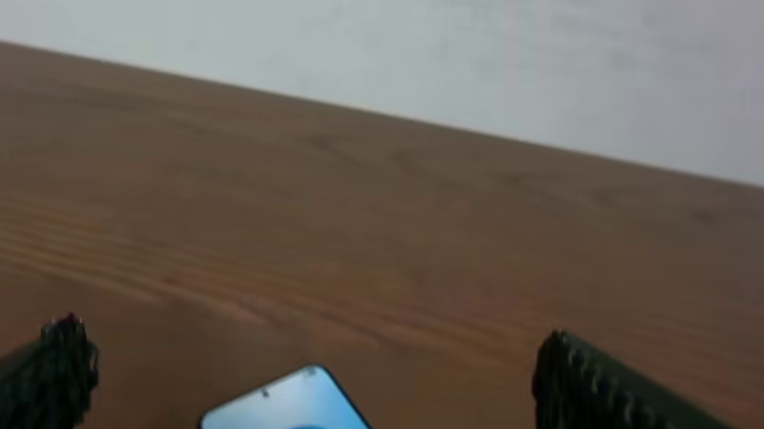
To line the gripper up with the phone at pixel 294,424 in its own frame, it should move 9mm left and 152mm down.
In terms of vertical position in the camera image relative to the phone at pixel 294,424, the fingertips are further up.
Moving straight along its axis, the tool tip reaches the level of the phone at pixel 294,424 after 107mm.
